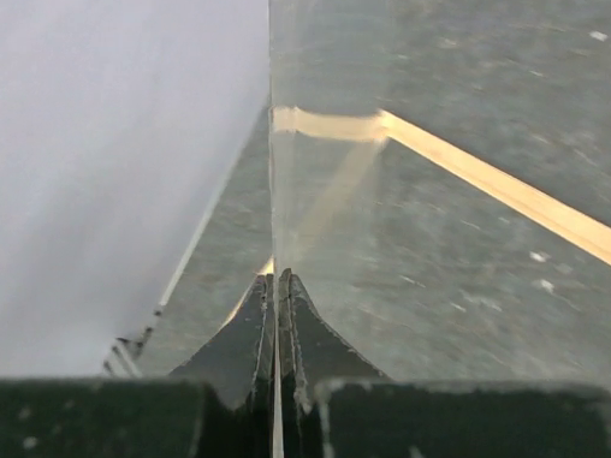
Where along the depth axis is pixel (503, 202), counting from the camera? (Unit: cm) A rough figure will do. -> 45
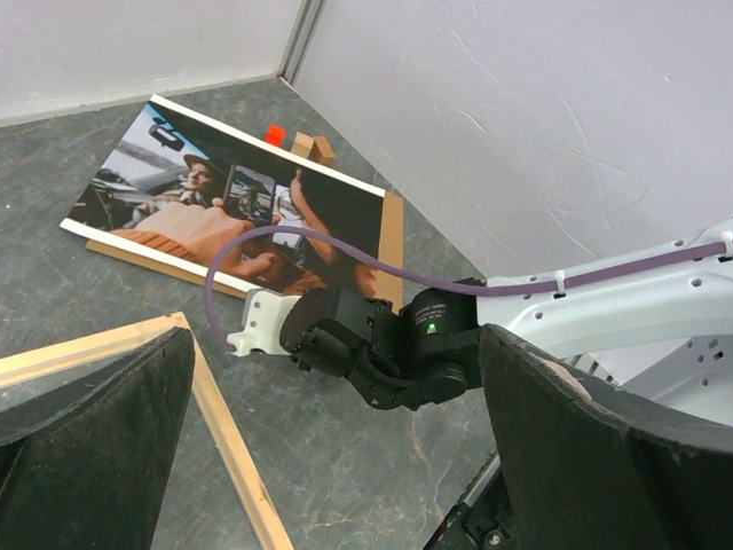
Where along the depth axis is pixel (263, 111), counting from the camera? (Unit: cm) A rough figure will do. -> 84
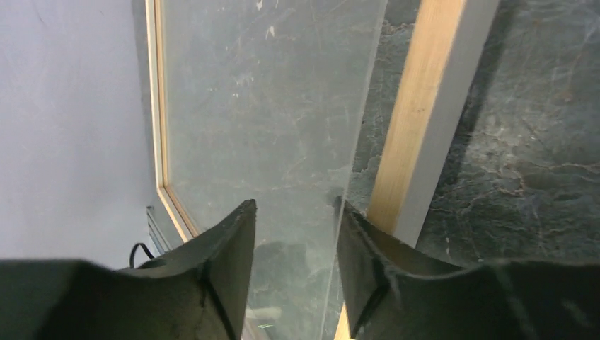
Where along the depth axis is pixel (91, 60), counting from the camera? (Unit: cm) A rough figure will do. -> 62
